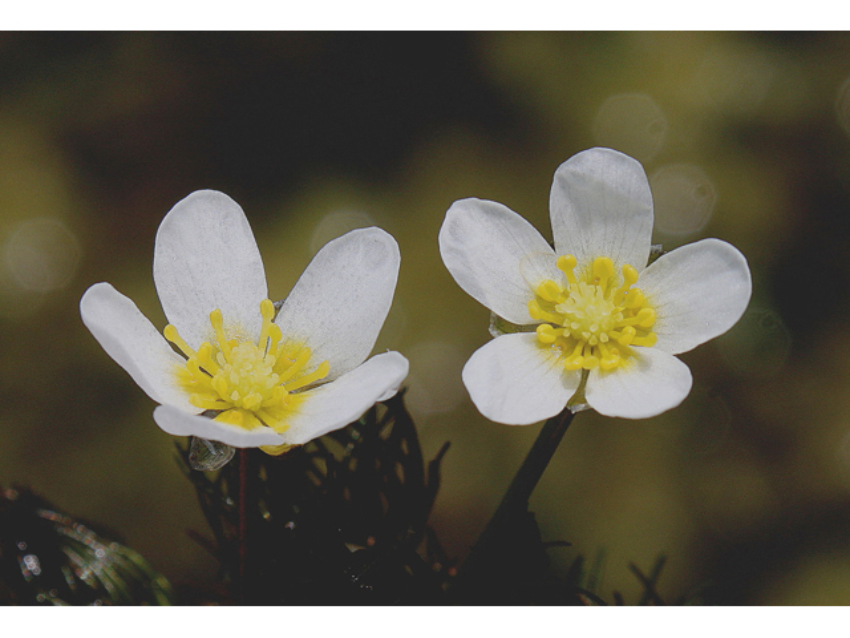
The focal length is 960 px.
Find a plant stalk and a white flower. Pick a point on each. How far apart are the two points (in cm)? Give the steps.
Plant stalk: pixel (519, 488), depth ≈ 4.1 cm
White flower: pixel (247, 334), depth ≈ 5.0 cm
Offset across the image ≈ 1.5 cm
Depth offset = 5.0 − 4.1 = 0.9 cm
Straight-line distance = √(offset across the image² + depth offset²) = √(1.5² + 0.9²) = 1.7 cm
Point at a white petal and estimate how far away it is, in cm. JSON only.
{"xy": [209, 267], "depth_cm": 4.8}
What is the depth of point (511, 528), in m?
0.042
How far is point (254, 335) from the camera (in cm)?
5.0
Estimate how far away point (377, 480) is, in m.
0.047
